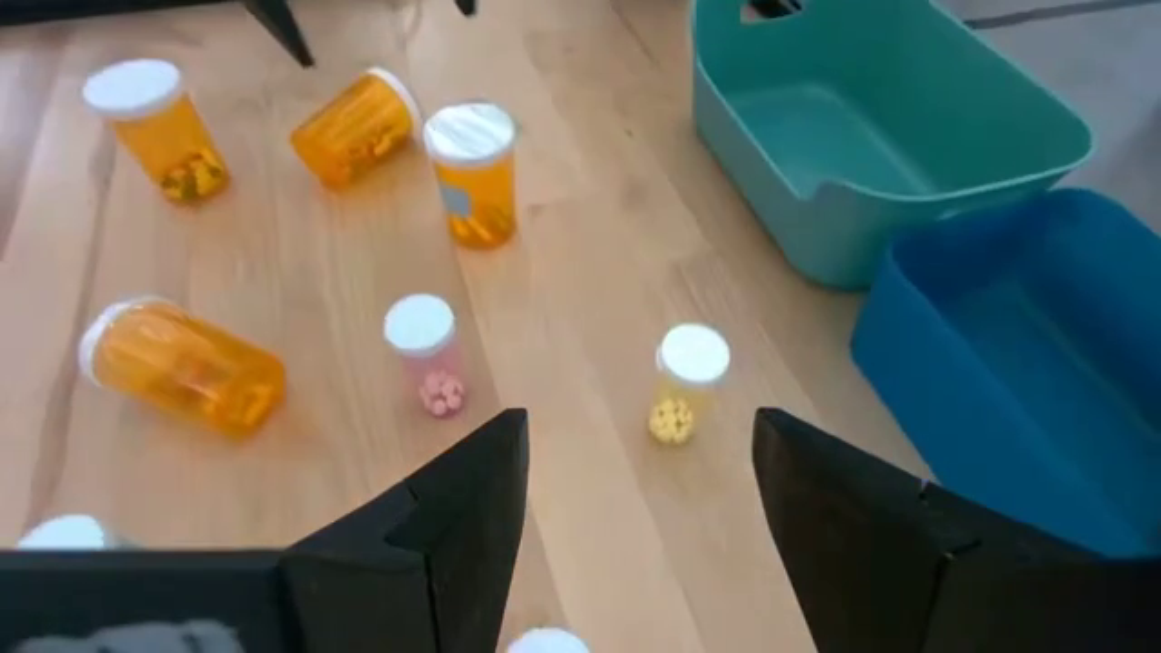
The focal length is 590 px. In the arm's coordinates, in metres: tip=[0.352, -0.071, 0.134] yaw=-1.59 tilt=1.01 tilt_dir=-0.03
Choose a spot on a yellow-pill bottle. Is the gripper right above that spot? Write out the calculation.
Yellow-pill bottle: pixel (135, 93)
Going straight down, the gripper lands at: (606, 605)
Offset right in the image ≈ -0.238 m
Offset up in the image ≈ 0.224 m
Image right, in the arm's axes = (cos(yaw), sin(yaw)) = (cos(-1.59), sin(-1.59)) = (-0.019, -1.000)
Image up, in the arm's axes = (-sin(yaw), cos(yaw)) = (1.000, -0.019)
Move = offset right × image right + offset up × image up = -0.238 × (-0.019, -1.000) + 0.224 × (1.000, -0.019) = (0.229, 0.234) m
Goal = tip + move = (0.352, -0.071) + (0.229, 0.234) = (0.581, 0.163) m
Length of the move = √(0.229² + 0.234²) = 0.327 m
Lined up (within 0.02 m)? 0.327 ≥ 0.02, so no
